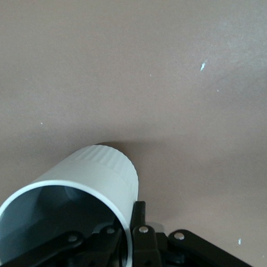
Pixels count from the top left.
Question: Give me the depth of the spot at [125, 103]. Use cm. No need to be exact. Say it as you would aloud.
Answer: twenty centimetres

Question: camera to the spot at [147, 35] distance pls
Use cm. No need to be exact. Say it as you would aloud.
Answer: nineteen centimetres

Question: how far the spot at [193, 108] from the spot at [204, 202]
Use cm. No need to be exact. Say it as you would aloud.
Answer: nine centimetres

